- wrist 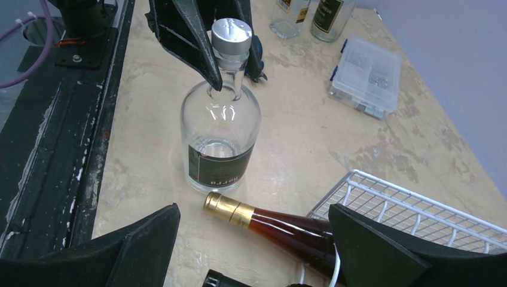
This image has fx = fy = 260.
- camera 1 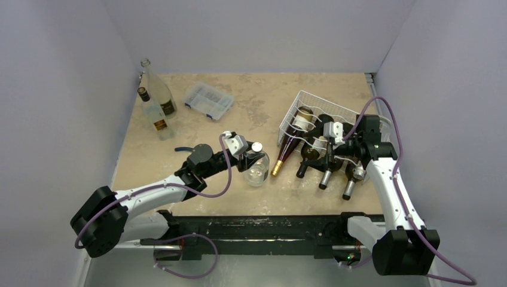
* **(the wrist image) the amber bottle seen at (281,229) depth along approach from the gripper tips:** 81 millimeters.
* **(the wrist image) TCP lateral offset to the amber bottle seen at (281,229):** Right 31 millimeters.
